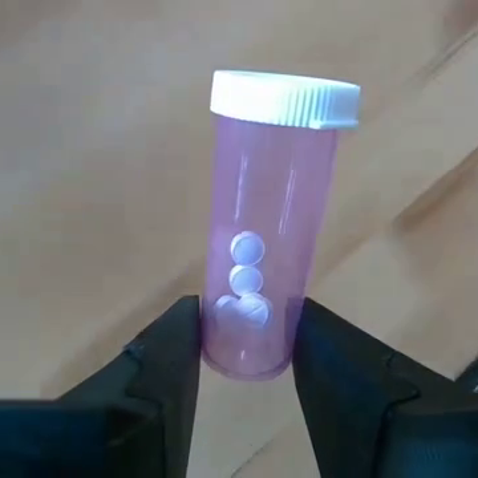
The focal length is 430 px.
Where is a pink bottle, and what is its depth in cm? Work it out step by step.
Position in the image: (266, 239)
Opposite edges: (261, 379), (287, 75)
Size in the image = sqrt((287 - 261)**2 + (379 - 75)**2) = 305 px
Actual size ~ 6.4 cm
Depth = focal length * actual size / size in the image = 430 * 6.4 / 305 = 9.0 cm
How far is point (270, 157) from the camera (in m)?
0.081
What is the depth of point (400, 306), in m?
0.178
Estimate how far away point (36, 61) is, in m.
0.113
